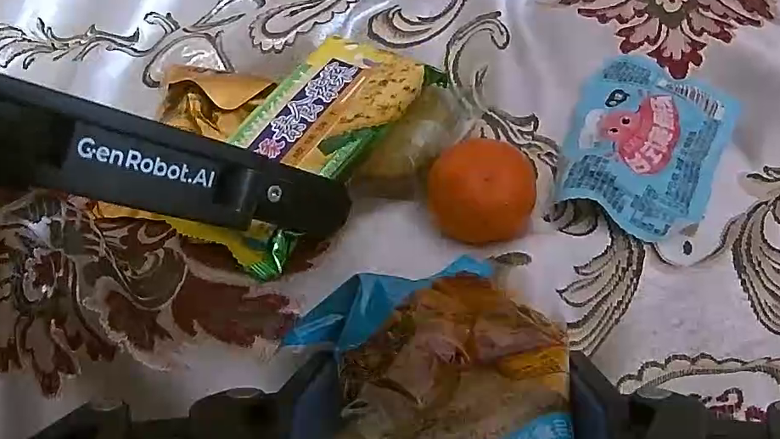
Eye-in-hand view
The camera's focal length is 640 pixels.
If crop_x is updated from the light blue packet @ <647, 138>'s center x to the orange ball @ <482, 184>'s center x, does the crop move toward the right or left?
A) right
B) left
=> B
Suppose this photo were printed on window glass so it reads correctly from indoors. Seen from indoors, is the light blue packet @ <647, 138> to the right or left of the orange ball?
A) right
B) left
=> A
